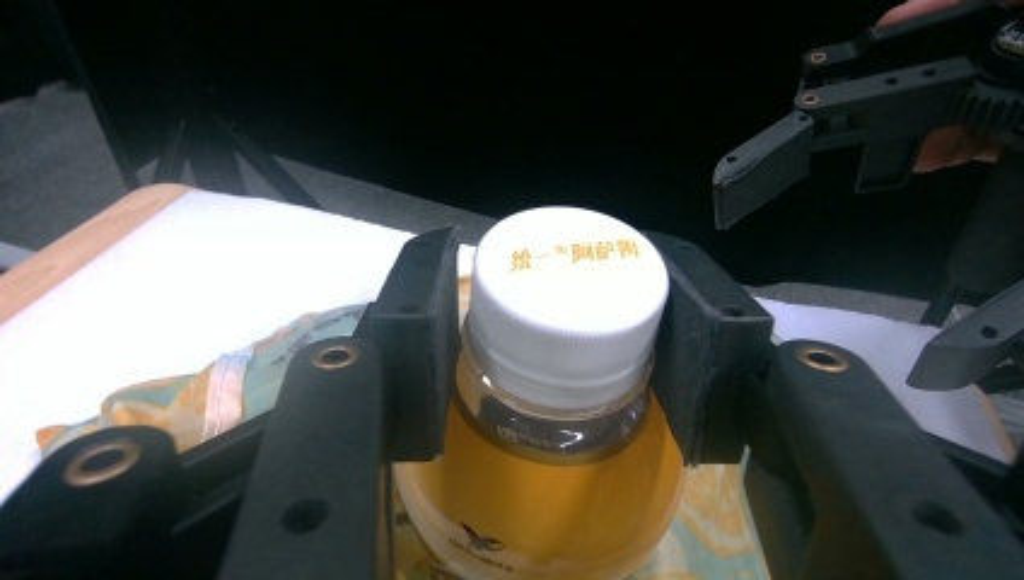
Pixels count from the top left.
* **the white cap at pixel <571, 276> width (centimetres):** 3
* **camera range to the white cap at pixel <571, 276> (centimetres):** 8
